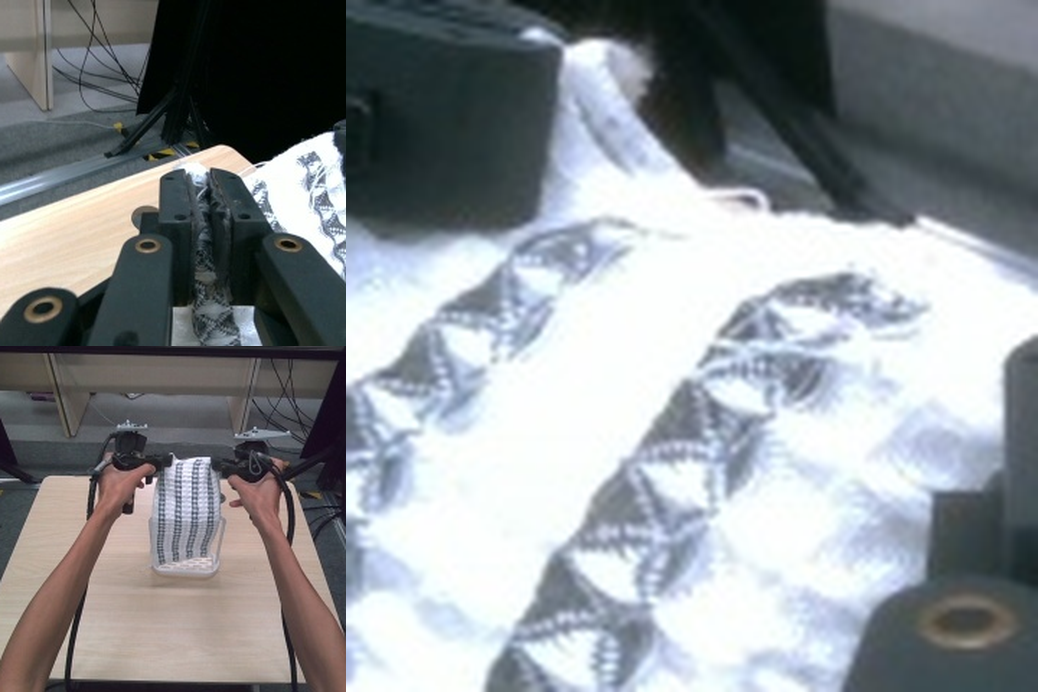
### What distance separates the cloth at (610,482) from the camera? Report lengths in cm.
12

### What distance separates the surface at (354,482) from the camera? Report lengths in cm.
13

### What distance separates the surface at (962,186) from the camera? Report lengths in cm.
160

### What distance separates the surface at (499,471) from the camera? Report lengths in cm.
12

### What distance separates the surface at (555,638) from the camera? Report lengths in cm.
11

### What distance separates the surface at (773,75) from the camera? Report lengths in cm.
154

